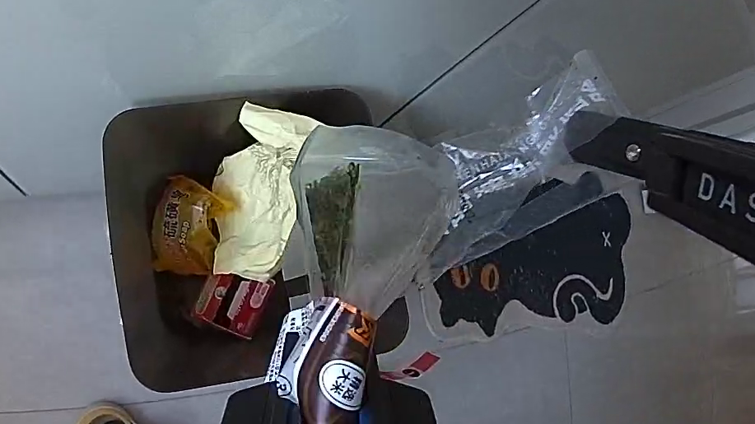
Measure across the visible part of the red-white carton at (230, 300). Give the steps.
Actual span ≈ 5.8 cm
Opposite edges: (201, 290), (263, 313)
Span in pixels = √((263 - 201)² + (313 - 290)²) = 66 px
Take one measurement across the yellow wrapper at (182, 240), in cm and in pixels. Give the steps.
Actual span ≈ 8.1 cm
Opposite edges: (171, 273), (202, 185)
Span in pixels = √((202 - 171)² + (273 - 185)²) = 93 px
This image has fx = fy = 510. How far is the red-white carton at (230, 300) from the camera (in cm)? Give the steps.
Depth = focal length × actual span / span in pixels = 510 × 5.8 / 66 = 44.8 cm
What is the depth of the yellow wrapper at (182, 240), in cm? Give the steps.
Depth = focal length × actual span / span in pixels = 510 × 8.1 / 93 = 44.4 cm
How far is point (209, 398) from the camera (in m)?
0.657
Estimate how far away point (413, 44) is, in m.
0.320
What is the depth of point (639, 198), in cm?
100.9
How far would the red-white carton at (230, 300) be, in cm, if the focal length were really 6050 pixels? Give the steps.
Depth = focal length × actual span / span in pixels = 6050 × 5.8 / 66 = 531.7 cm
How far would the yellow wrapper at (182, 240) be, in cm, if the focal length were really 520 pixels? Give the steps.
Depth = focal length × actual span / span in pixels = 520 × 8.1 / 93 = 45.3 cm
